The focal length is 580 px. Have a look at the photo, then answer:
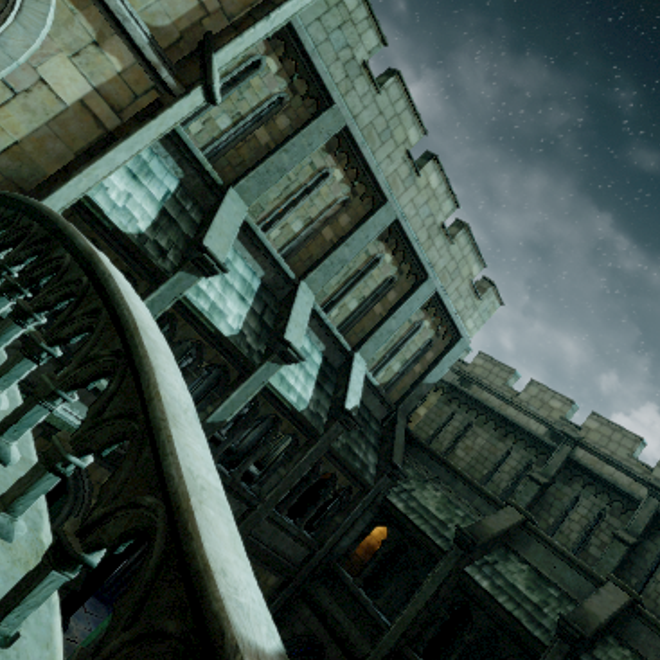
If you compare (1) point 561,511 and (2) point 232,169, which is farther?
(1) point 561,511

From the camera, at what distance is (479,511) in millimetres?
17935

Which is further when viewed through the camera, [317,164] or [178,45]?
[317,164]

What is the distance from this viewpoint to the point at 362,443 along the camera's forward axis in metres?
18.2

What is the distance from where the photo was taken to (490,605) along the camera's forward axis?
594 inches

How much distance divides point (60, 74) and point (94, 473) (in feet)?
26.7

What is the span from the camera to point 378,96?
14.7 m

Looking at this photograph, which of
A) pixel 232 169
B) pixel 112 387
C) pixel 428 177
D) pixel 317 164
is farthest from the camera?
pixel 428 177

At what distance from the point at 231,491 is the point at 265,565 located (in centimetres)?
310

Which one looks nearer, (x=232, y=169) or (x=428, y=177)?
(x=232, y=169)

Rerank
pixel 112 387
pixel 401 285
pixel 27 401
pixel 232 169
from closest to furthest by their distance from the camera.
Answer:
1. pixel 112 387
2. pixel 27 401
3. pixel 232 169
4. pixel 401 285

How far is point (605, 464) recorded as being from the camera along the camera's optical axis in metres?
19.7

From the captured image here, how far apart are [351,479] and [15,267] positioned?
13429 millimetres

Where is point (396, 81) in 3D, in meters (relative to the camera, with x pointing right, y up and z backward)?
(1.82, 6.66, -14.84)

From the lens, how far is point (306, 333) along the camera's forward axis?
1655 cm

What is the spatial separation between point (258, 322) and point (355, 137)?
17.7 feet

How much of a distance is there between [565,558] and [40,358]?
1548cm

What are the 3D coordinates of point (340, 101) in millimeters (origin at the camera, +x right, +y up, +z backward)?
(330, 5755, -14176)

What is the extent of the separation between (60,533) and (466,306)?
58.7 feet

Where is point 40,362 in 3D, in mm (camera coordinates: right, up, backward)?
(-2046, -210, -4594)

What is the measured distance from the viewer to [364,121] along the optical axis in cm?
1477

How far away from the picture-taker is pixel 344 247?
15915 millimetres

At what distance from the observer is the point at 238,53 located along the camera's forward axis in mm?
10363
